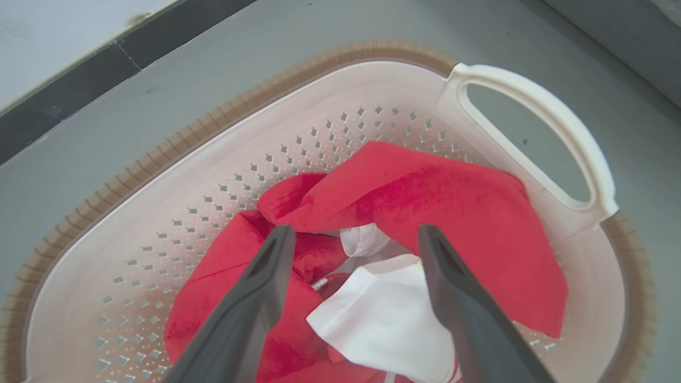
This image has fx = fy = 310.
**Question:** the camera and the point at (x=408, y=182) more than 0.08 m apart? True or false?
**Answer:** true

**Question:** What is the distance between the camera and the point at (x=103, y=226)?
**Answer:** about 0.177 m

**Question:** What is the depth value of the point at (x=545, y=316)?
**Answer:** about 0.144 m

